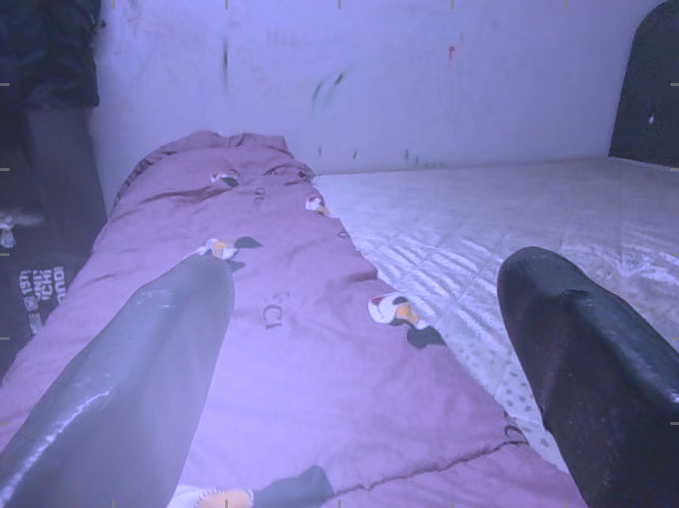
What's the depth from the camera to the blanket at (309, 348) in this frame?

17.5 inches

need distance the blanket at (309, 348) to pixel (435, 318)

6.9 inches

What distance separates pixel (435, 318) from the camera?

21.2 inches

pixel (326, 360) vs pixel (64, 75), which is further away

Pixel (64, 75)

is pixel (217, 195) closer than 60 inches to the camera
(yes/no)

Yes

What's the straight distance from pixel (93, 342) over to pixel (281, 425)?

12.0 inches

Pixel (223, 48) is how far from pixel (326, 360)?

42.9 inches

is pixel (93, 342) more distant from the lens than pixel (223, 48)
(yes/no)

No

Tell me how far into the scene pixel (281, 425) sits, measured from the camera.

13.6 inches

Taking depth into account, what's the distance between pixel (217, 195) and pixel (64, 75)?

14.7 inches

